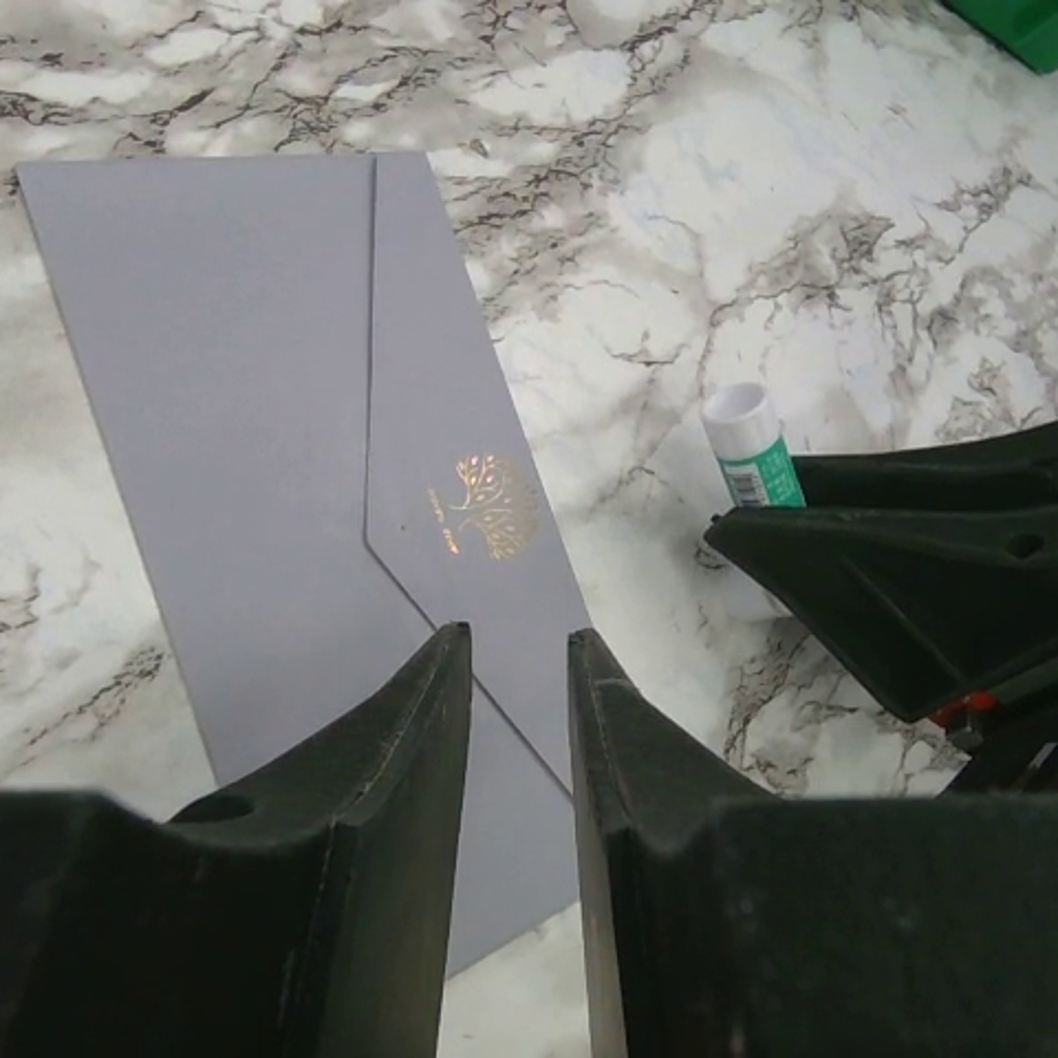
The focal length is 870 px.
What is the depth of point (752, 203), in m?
0.34
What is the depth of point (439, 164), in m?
0.27
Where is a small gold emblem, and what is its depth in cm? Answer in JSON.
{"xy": [488, 508], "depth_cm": 24.6}
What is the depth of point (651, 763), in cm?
8.6
